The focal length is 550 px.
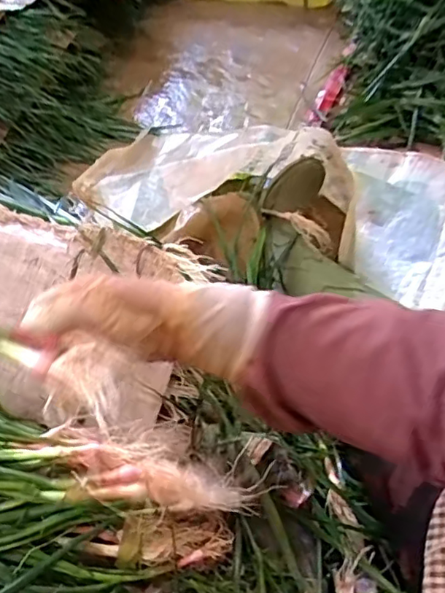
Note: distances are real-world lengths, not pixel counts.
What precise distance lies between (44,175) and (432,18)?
0.848 m

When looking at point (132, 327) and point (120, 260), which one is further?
point (120, 260)

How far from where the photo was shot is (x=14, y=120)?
105.7 centimetres

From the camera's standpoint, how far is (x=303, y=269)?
818 millimetres

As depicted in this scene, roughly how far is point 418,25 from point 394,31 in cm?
4.4

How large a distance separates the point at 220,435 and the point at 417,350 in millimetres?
265

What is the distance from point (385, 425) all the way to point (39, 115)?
0.969m

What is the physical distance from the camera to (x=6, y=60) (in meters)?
1.025

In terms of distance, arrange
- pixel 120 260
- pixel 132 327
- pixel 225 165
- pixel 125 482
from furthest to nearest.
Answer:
pixel 225 165 > pixel 120 260 > pixel 125 482 > pixel 132 327

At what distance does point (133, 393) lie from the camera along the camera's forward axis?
539 mm

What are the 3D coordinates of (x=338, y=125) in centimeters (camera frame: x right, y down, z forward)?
(22.3, -34.1, 128.0)

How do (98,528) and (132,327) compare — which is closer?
(132,327)

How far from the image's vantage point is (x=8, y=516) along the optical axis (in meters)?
0.409

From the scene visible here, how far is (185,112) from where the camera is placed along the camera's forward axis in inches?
49.78

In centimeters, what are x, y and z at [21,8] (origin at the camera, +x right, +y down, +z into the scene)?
(-39.3, -53.9, 108.6)

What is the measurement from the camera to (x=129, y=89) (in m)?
1.313

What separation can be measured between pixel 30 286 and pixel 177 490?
253mm

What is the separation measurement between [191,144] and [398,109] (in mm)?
426

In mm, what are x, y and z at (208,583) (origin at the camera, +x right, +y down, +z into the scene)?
(-14, 264, 481)

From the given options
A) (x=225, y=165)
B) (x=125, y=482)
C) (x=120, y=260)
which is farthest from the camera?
(x=225, y=165)

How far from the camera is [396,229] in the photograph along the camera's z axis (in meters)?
0.984

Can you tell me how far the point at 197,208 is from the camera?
778 millimetres
